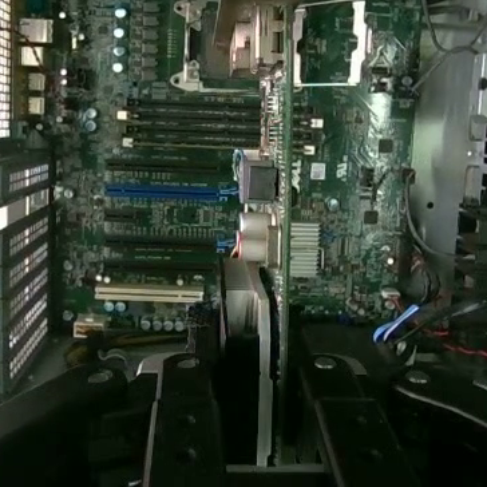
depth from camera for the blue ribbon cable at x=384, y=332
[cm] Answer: 33.6 centimeters
